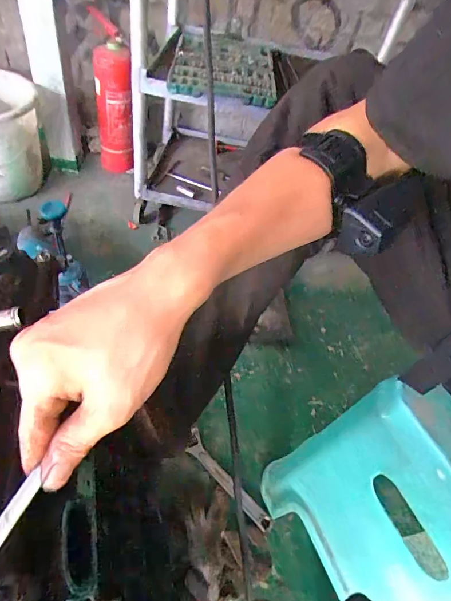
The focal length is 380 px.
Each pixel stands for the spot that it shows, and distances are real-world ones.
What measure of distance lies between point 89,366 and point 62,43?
134.1 centimetres

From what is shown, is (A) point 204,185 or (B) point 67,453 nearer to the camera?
(B) point 67,453

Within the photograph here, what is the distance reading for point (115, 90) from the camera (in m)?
1.370

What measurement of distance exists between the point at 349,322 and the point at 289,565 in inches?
25.22

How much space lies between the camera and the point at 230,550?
715mm

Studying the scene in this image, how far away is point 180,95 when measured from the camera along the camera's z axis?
1.004m

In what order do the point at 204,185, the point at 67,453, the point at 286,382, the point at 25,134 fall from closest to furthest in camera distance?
the point at 67,453
the point at 286,382
the point at 25,134
the point at 204,185

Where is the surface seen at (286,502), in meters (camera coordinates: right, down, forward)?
(0.115, 0.385, 0.729)

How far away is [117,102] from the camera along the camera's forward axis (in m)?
1.330

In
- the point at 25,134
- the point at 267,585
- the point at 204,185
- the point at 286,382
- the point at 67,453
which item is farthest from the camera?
the point at 204,185

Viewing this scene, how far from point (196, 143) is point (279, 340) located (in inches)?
39.60

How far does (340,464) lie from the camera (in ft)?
1.912

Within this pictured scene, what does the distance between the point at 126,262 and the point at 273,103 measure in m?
0.700

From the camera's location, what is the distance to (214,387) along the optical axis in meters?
0.970

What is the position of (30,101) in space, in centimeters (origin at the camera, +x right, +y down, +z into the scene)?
(-64.6, -65.7, 122.3)

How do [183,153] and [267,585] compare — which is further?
[183,153]

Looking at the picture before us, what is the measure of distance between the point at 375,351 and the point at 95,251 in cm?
93.9

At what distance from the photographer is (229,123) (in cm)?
166.1

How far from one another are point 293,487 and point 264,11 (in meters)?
1.935

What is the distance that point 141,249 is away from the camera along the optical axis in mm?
1336

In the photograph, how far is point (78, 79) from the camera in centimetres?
129.7

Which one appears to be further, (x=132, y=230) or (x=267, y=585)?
(x=132, y=230)

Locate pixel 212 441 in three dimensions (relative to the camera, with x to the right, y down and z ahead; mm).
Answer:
(-30, 319, 859)
